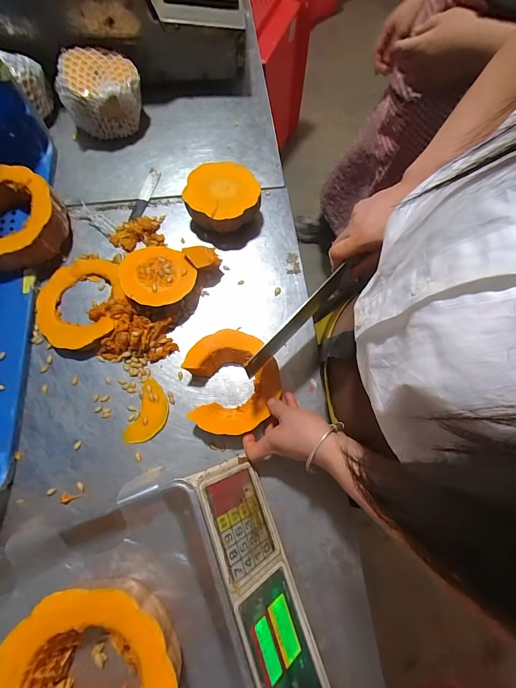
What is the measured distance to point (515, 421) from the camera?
150 mm

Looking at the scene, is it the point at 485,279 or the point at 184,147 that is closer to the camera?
the point at 485,279

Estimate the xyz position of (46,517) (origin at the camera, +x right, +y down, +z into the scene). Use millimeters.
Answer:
(-276, 226, 429)

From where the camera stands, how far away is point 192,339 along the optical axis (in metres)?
0.50

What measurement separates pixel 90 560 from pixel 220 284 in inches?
15.35

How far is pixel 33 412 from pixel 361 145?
98.8 centimetres

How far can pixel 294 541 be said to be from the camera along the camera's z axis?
43.1 centimetres

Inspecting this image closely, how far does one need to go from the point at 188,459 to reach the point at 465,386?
376 millimetres

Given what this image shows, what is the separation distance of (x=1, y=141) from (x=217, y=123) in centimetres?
37.9

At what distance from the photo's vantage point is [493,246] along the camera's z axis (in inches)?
6.65

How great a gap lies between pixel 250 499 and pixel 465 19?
691mm

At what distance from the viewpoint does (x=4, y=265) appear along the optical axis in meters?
0.51

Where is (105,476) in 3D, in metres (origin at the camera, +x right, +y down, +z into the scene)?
(-0.208, 0.181, 0.449)

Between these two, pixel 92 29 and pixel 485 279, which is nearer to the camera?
pixel 485 279

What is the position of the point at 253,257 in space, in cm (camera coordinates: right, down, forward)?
(-0.7, -14.4, 55.1)

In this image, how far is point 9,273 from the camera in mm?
517

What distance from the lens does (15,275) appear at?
1.688 feet

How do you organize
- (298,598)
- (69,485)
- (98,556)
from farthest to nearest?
(69,485) > (298,598) > (98,556)

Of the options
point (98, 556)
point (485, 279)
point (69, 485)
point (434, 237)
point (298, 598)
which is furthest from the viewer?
point (69, 485)

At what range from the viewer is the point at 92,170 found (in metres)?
0.60

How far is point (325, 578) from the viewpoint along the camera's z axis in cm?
42.2

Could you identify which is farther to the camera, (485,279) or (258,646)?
(258,646)

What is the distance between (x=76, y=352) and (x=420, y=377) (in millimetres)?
475
